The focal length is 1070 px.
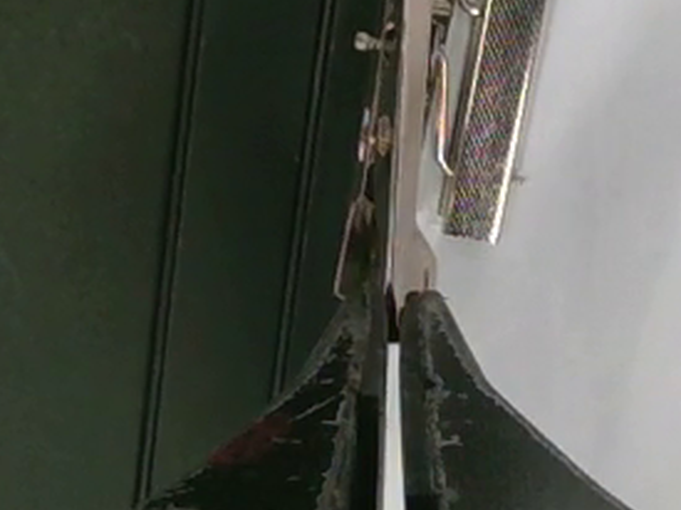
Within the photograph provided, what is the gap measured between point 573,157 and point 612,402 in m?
0.044

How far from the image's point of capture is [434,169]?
172mm

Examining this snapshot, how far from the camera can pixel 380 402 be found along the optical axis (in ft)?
0.340

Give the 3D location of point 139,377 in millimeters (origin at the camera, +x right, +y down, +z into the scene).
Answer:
(-32, 20, 180)

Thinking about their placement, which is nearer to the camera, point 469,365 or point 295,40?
point 469,365

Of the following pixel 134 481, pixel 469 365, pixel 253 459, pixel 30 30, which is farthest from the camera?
pixel 134 481

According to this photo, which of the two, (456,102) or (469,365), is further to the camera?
(456,102)

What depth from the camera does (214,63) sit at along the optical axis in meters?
0.166

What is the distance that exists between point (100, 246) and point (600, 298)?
3.25 inches

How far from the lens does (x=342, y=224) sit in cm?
17.5

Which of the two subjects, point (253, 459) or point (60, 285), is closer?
point (253, 459)

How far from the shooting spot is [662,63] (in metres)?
0.170

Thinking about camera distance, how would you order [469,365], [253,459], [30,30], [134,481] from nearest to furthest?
1. [253,459]
2. [469,365]
3. [30,30]
4. [134,481]

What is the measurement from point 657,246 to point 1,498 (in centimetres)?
11.7

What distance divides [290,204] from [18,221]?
0.042 m

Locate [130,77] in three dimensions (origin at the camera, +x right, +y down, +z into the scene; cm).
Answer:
(-3.2, -2.7, 16.5)

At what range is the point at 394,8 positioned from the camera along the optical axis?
16.2 centimetres

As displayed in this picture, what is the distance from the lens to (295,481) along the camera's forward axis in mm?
86

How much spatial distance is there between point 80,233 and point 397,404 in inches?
3.25

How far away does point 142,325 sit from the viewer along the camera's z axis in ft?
0.581

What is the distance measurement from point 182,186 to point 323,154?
0.023m

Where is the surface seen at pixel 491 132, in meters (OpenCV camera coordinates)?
(0.025, -0.020, 0.171)

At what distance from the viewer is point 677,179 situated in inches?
6.92
